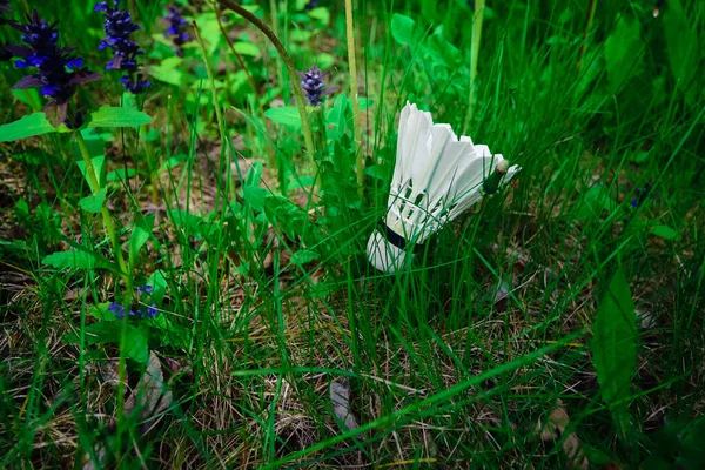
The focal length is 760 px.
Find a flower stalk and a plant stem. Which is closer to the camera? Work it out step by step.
Flower stalk: pixel (103, 209), depth ≈ 39.8 cm
Plant stem: pixel (217, 115), depth ≈ 44.3 cm
Depths: 39.8 < 44.3
Closer to the camera: flower stalk
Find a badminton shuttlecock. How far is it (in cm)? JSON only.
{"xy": [431, 186], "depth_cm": 39.1}
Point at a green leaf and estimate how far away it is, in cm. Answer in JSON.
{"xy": [616, 348], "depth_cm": 36.9}
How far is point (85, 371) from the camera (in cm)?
39.2
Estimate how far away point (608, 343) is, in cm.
37.0
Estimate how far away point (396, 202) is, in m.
0.413
